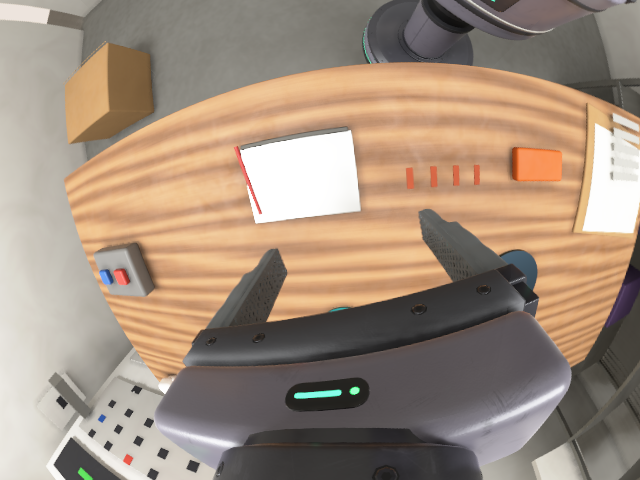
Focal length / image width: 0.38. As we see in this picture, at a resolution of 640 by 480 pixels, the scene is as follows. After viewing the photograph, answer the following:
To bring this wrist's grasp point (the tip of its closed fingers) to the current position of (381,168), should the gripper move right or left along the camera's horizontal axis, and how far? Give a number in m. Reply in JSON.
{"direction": "right", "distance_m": 0.073}

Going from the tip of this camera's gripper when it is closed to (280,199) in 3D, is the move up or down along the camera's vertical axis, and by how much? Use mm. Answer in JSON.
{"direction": "up", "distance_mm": 69}

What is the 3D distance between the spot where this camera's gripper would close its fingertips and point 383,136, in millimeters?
237

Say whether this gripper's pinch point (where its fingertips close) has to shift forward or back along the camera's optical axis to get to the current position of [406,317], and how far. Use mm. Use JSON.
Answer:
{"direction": "back", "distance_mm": 122}

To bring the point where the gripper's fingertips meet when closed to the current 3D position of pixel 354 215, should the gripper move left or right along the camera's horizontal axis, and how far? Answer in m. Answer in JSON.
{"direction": "right", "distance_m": 0.033}

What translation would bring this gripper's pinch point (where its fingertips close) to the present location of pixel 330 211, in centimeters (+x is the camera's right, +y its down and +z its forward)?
(-0.6, -4.8, 20.3)

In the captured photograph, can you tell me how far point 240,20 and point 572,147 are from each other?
1.39 meters

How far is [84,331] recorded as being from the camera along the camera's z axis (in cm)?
104.4

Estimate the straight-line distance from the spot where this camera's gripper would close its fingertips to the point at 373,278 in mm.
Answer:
270

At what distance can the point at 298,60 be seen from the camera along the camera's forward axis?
35.36 inches

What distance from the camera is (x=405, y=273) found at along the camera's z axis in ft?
1.39

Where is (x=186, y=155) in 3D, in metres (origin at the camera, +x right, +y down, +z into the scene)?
(-0.243, -0.154, 0.380)

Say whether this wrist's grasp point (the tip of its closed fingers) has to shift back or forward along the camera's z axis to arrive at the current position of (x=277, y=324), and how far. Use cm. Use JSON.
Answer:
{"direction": "back", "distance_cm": 10.6}

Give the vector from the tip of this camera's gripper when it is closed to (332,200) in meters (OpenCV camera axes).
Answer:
(-0.003, -0.065, 0.196)

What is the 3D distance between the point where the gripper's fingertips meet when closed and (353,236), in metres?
0.23

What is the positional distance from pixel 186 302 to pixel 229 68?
107.5 cm

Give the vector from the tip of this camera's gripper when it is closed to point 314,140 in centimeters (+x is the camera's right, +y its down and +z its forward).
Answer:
(-3.1, -15.3, 16.3)

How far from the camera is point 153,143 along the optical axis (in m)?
0.38

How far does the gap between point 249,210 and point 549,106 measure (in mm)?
611

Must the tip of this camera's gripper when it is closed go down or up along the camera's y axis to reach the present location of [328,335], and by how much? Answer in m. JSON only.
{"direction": "down", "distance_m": 0.024}
